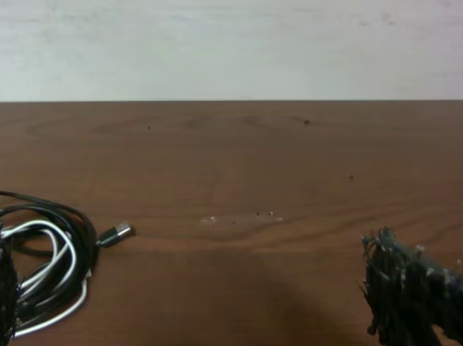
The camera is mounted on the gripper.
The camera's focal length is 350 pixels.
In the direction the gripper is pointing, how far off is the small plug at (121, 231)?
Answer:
approx. 0.197 m
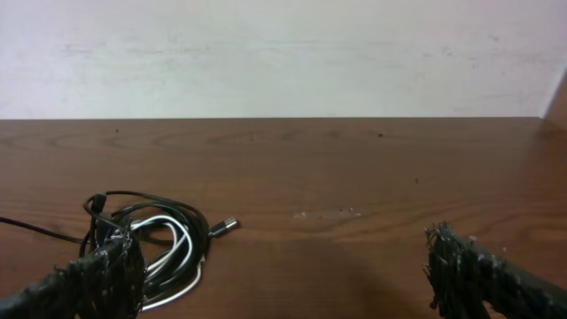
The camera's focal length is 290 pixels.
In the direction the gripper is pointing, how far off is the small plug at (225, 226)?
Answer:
approx. 0.194 m
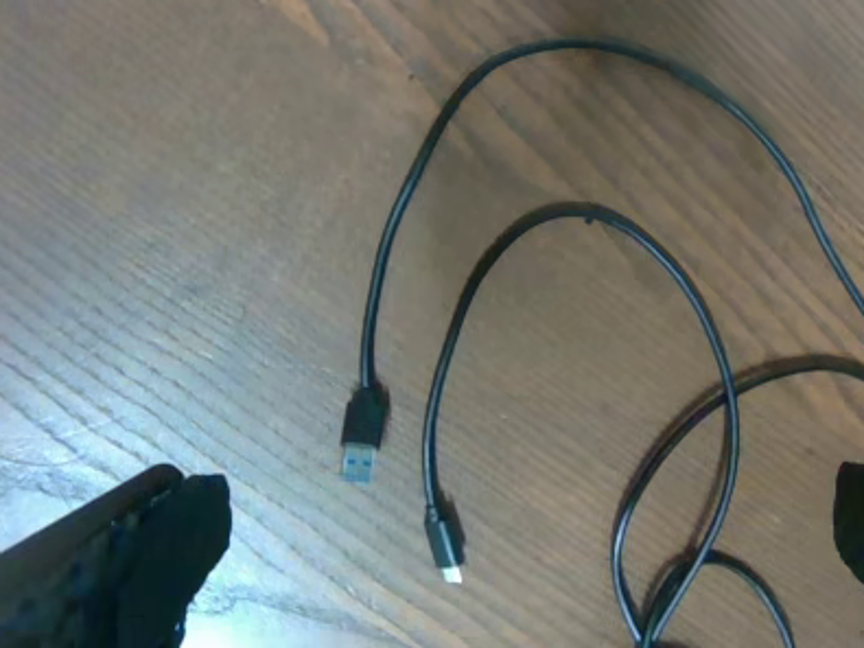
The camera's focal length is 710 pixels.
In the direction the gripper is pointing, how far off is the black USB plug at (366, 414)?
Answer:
approx. 0.157 m
